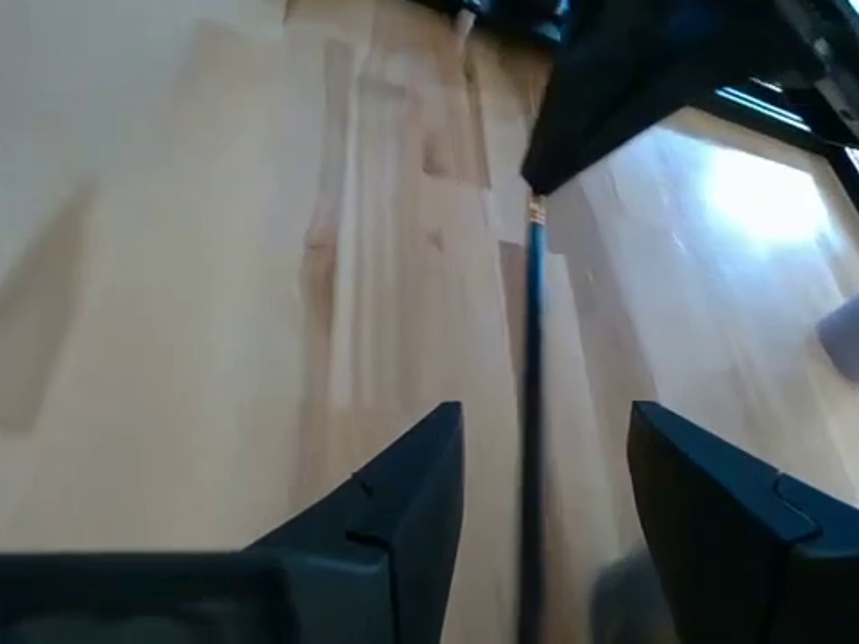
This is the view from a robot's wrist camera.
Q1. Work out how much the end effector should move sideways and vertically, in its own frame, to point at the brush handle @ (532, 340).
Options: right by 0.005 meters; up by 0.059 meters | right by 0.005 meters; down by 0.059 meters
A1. right by 0.005 meters; down by 0.059 meters

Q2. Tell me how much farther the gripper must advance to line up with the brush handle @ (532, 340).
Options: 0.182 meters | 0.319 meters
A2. 0.182 meters

